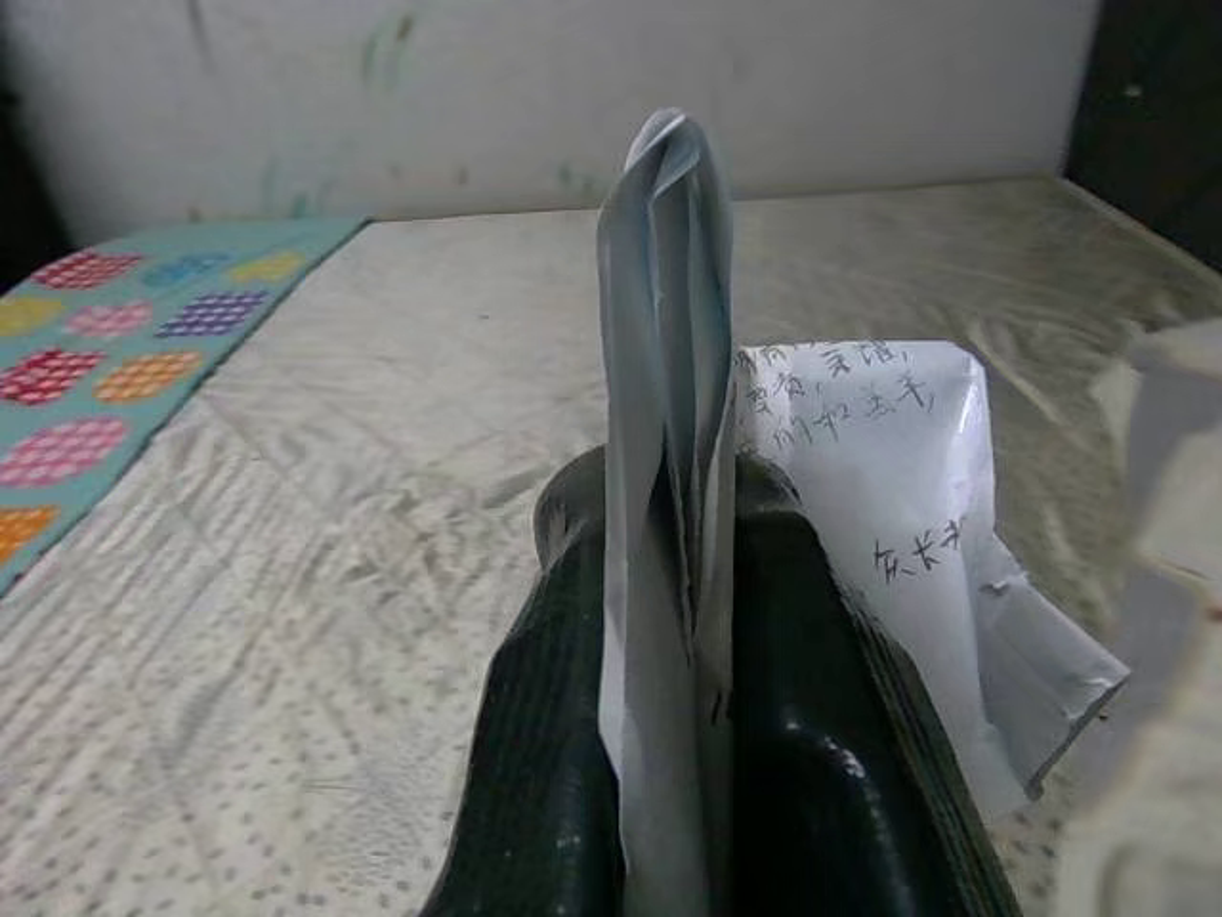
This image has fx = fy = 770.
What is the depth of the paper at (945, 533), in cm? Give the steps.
Actual span ≈ 6.5 cm
Opposite edges: (822, 343), (1076, 736)
Span in pixels = sqrt((1076 - 822)^2 + (736 - 343)^2) = 468 px
Depth = focal length * actual span / span in pixels = 770 * 6.5 / 468 = 10.7 cm
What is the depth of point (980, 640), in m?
0.114
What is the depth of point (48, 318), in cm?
113.7
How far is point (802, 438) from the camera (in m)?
0.115
